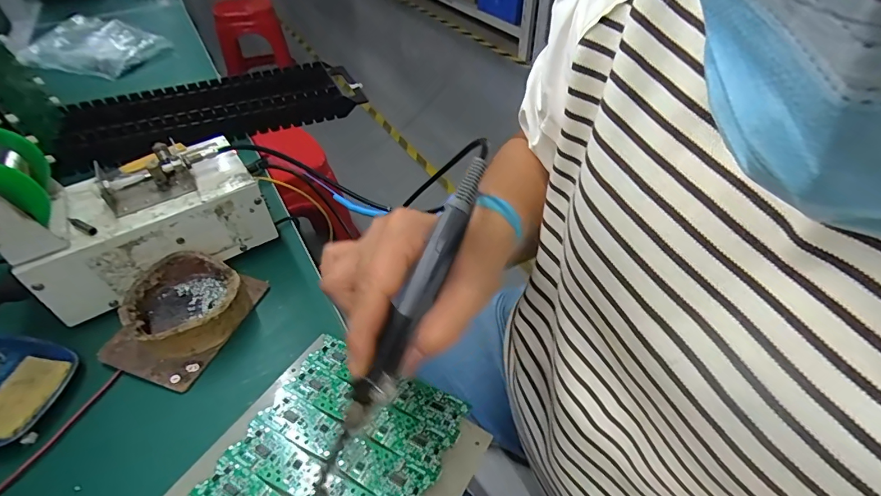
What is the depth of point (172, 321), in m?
0.327
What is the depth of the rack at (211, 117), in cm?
59.3
